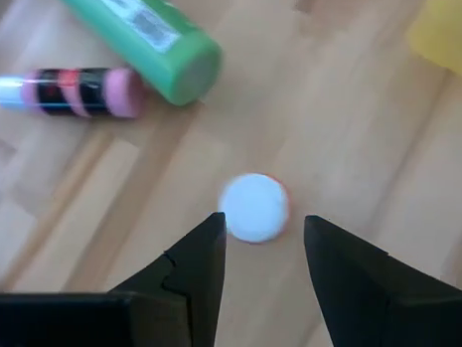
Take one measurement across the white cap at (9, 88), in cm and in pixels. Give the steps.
True size ≈ 2.2 cm
Endpoints: (9, 76), (9, 108)
Size in the image = 108 - 76 = 32 px
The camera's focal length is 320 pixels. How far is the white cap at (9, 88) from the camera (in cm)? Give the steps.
Distance from the camera = focal length * true size / size in the image = 320 * 2.2 / 32 = 22.0 cm
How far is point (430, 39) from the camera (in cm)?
21.4
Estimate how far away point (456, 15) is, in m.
0.179
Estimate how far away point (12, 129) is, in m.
0.245
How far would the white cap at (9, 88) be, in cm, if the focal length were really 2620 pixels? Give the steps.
Distance from the camera = focal length * true size / size in the image = 2620 * 2.2 / 32 = 180.1 cm
